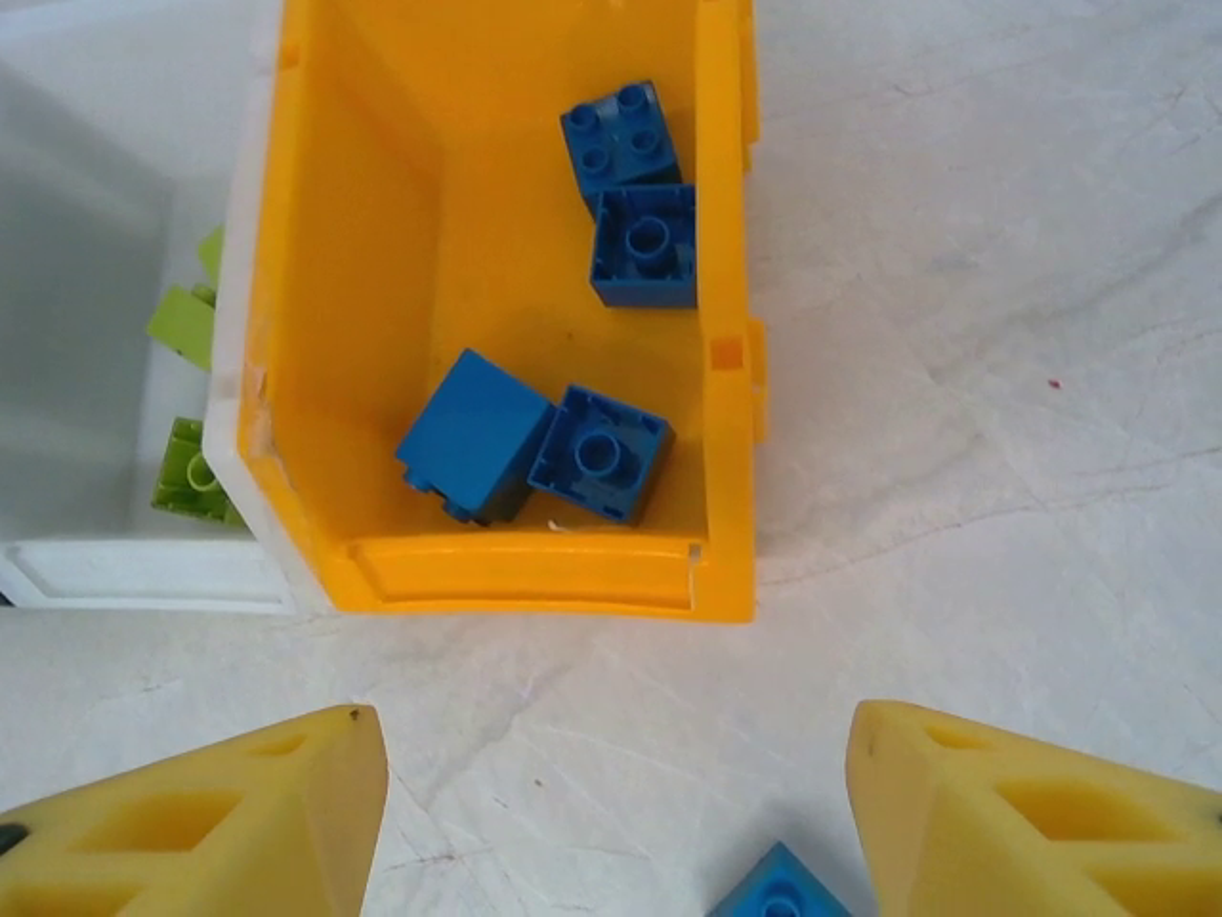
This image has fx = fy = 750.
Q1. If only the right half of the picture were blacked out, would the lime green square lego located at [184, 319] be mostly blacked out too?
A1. No.

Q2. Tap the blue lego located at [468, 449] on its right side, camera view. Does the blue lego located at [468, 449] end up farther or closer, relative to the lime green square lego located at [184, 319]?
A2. Closer.

